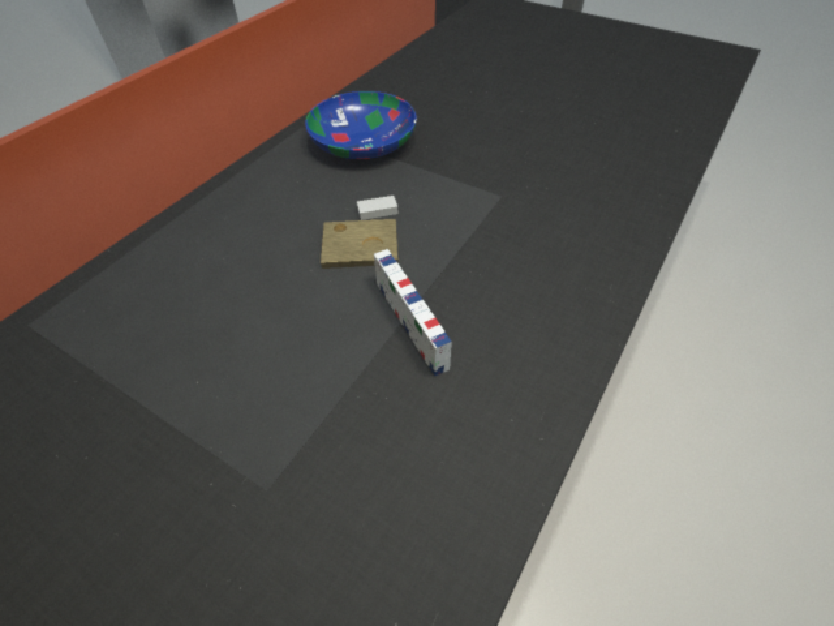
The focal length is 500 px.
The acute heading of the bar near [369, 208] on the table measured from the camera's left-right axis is 14°.
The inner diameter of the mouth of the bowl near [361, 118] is 19.8 cm.
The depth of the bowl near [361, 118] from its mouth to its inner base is 5.1 cm.
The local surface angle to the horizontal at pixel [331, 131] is 28°.
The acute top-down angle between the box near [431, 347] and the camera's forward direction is 26°.
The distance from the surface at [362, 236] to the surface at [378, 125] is 32.7 cm.
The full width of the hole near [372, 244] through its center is 3.2 cm.
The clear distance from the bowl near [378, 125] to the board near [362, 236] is 14.2 cm.
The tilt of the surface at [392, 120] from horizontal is 32°.
